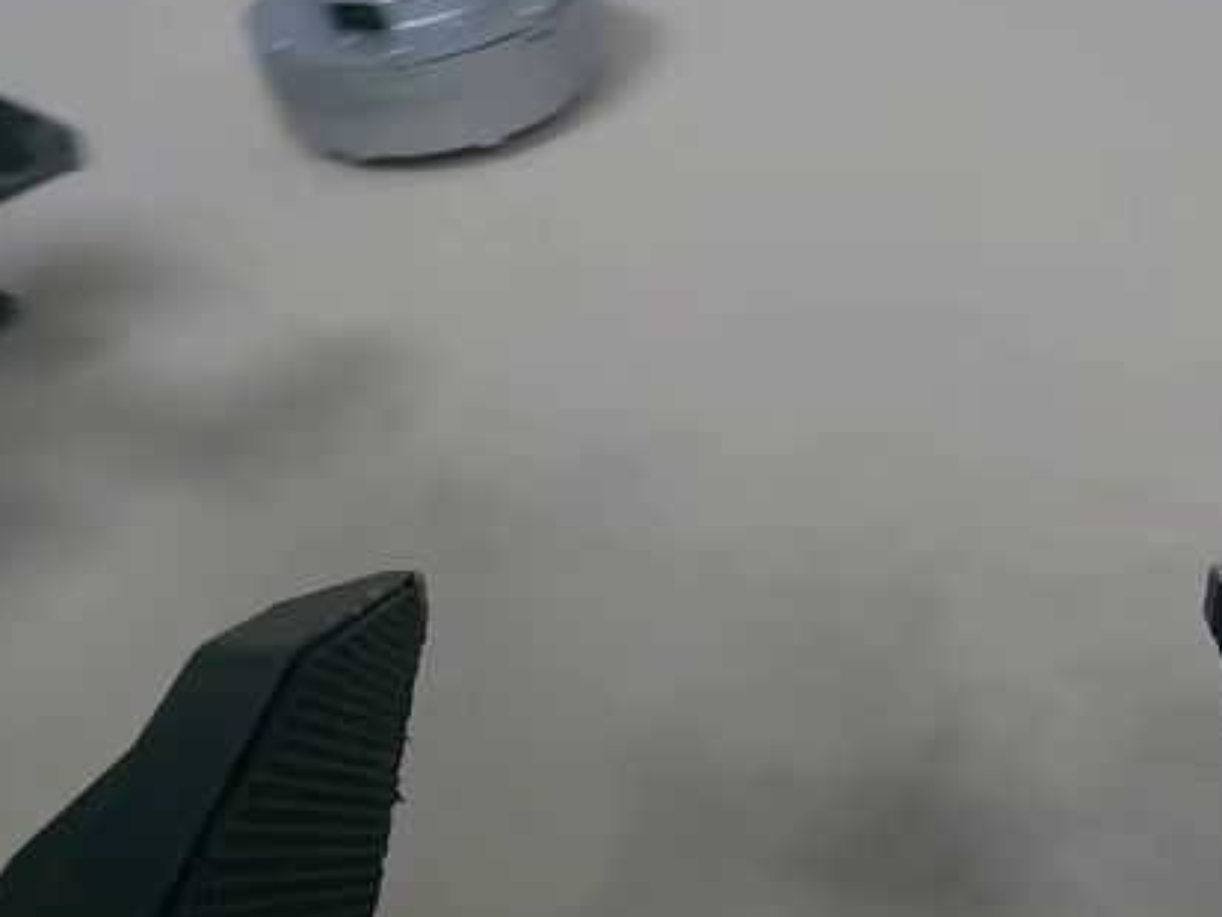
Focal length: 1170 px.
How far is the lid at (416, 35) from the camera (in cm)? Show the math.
True span: about 8.5 cm
Edge pixels: (259, 62), (600, 5)
Apparent span = sqrt((600 - 259)^2 + (62 - 5)^2) = 346 px
Depth = focal length * true span / apparent span = 1170 * 8.5 / 346 = 28.7 cm
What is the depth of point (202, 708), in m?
0.071
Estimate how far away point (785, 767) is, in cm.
15.9
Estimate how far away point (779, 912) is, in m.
0.142
